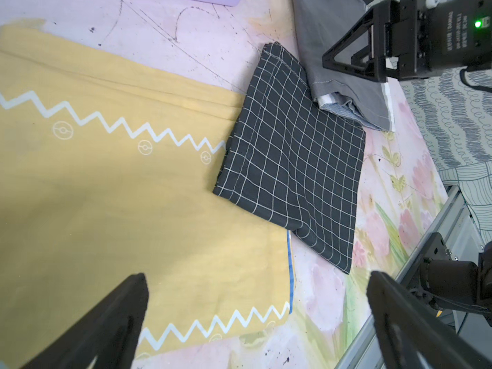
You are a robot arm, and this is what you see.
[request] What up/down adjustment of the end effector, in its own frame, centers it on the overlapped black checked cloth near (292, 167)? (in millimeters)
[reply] It's 43 millimetres down in the gripper's frame.
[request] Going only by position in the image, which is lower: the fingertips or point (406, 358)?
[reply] In the image, point (406, 358) appears lower than the fingertips.
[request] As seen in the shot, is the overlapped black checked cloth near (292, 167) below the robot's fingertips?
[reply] No.
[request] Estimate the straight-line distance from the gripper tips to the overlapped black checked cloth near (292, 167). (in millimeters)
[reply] Close to 174 millimetres.
